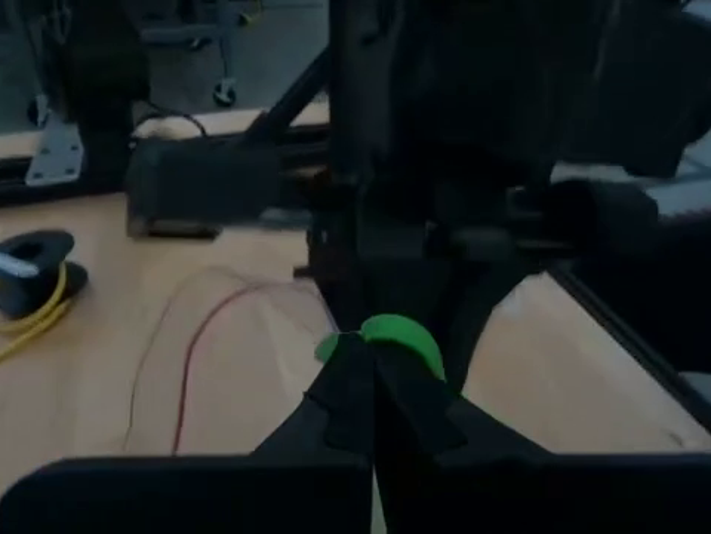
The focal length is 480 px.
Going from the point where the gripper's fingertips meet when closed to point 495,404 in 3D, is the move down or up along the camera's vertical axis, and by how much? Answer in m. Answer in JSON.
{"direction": "down", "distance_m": 0.069}

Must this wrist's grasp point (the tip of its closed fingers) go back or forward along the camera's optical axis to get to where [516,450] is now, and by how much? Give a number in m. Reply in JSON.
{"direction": "back", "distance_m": 0.051}

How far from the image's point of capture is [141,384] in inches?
12.06

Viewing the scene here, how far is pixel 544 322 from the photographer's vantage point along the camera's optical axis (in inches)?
14.86

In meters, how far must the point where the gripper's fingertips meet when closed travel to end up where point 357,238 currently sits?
0.040

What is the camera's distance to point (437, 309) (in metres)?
0.155

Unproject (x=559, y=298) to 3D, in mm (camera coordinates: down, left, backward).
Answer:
(26, -165, -399)

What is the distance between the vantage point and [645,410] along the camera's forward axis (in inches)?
12.58

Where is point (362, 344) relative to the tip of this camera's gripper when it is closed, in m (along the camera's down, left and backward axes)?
(-0.004, 0.003, 0.011)

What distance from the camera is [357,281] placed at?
0.470ft

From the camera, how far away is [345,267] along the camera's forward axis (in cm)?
14.2

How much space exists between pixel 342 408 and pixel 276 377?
26.0 cm

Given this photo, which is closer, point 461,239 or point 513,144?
point 513,144

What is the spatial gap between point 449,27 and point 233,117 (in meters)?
0.556

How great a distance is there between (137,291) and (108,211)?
130 mm

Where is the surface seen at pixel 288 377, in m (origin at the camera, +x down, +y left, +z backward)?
(0.074, 0.046, -0.320)

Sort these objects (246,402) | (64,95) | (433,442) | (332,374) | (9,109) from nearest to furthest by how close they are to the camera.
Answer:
1. (433,442)
2. (332,374)
3. (246,402)
4. (64,95)
5. (9,109)

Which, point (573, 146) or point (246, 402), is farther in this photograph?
point (246, 402)

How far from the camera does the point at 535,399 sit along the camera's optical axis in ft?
1.051

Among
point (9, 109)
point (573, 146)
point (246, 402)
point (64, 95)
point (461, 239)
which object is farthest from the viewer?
point (9, 109)

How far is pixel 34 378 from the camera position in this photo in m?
0.303

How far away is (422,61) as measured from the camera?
0.425 ft

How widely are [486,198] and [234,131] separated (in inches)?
19.59

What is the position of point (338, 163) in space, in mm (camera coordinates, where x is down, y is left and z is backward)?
(-34, 6, -158)

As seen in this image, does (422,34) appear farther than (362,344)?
Yes

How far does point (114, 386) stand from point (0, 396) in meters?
0.071

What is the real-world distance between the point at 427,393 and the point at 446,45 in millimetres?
91
